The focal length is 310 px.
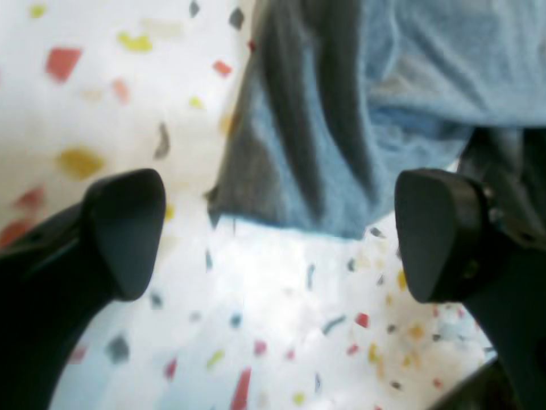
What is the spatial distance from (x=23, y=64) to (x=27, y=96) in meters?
0.01

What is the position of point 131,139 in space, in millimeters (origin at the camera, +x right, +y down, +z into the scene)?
(-54, -25, 122)

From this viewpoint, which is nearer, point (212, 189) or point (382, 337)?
point (212, 189)

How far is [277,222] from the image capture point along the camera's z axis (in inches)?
6.20

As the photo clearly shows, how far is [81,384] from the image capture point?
0.364 feet

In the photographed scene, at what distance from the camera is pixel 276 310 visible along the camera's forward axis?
6.24 inches

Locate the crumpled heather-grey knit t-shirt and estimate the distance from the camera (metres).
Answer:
(399,108), 0.189 metres

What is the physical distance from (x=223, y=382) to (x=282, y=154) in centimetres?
11.1

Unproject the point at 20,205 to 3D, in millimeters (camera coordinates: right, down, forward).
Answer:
(-82, 0, 103)

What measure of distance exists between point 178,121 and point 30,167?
5.4 cm

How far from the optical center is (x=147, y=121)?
126 mm

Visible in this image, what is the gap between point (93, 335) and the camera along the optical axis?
113 mm

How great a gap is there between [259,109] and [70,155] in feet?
0.27

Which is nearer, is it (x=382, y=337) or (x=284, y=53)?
(x=284, y=53)

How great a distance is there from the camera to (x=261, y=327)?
153mm

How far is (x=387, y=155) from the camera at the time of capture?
18.7 cm

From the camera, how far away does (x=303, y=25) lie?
158mm
